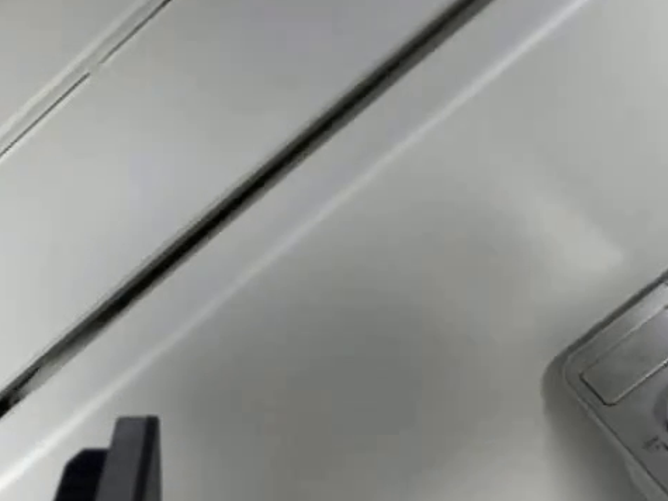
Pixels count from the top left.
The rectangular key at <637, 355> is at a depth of 553 mm.
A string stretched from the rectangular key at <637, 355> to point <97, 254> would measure 288 mm.
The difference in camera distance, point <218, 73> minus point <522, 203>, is 75 mm.
